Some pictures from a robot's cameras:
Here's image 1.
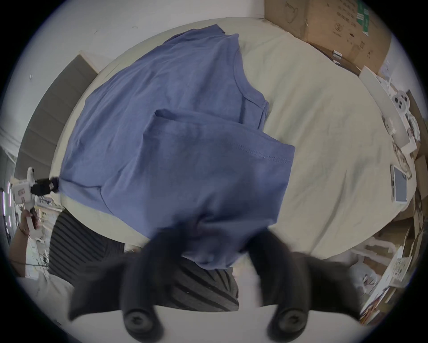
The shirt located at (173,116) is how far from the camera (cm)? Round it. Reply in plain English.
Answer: The camera sees the shirt located at (173,116) at a depth of 14 centimeters.
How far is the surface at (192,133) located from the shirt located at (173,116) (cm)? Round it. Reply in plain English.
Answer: The direct distance between the surface at (192,133) and the shirt located at (173,116) works out to 4 centimeters.
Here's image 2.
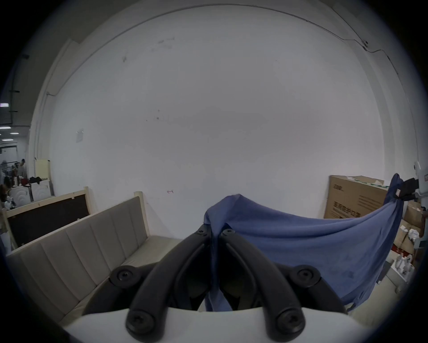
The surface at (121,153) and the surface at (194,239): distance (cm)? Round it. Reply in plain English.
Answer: The vector from the surface at (121,153) to the surface at (194,239) has a length of 115 centimeters.
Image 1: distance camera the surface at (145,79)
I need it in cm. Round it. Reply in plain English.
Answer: The surface at (145,79) lies at roughly 18 centimeters from the camera.
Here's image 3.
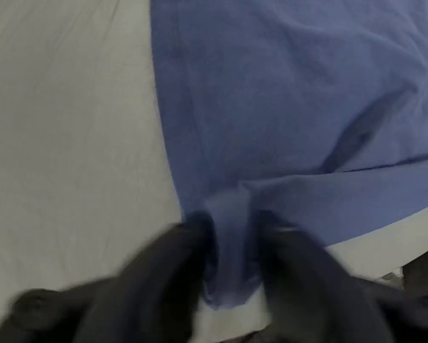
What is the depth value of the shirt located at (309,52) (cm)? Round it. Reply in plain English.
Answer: The z-distance from the camera to the shirt located at (309,52) is 16 centimeters.
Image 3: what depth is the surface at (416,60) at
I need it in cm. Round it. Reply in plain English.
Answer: The z-distance from the camera to the surface at (416,60) is 18 centimeters.
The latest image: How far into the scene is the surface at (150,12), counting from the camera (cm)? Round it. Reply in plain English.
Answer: Seen from the camera, the surface at (150,12) lies at a depth of 15 centimeters.
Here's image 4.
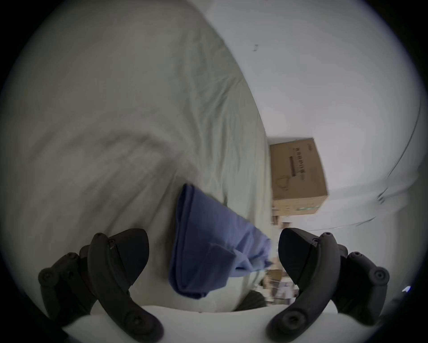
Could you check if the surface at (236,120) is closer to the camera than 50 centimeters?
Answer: Yes
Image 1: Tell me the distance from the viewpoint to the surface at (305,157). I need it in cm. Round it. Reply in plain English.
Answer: The photo places the surface at (305,157) at a depth of 11 centimeters.
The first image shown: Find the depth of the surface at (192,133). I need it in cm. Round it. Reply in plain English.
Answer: Looking through the camera, the surface at (192,133) is about 12 centimeters away.
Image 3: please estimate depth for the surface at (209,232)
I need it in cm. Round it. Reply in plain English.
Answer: The camera is separated from the surface at (209,232) by 10 centimeters.
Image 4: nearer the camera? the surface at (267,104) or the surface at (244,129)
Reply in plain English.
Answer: Between the surface at (267,104) and the surface at (244,129), the one that comes first in depth is the surface at (244,129).
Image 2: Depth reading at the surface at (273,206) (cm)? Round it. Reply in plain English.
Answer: The surface at (273,206) has a depth from the camera of 83 centimeters.
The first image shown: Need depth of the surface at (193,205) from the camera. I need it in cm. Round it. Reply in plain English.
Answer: The surface at (193,205) is at a depth of 11 centimeters.
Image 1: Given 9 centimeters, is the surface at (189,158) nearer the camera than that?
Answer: No
